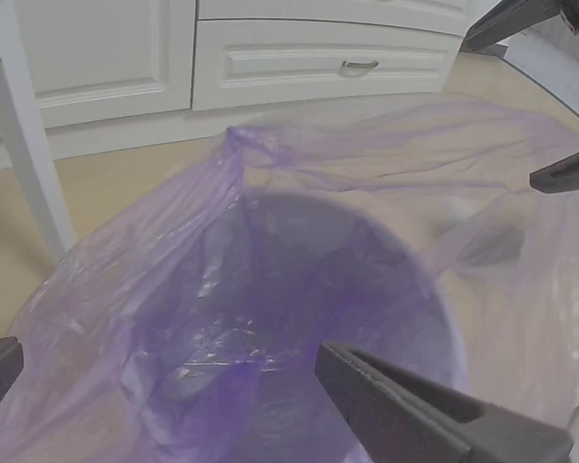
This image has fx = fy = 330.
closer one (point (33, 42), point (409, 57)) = point (33, 42)
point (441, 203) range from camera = 738 millimeters
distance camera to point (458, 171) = 858 millimeters
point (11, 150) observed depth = 175 millimeters
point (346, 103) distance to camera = 807 millimeters
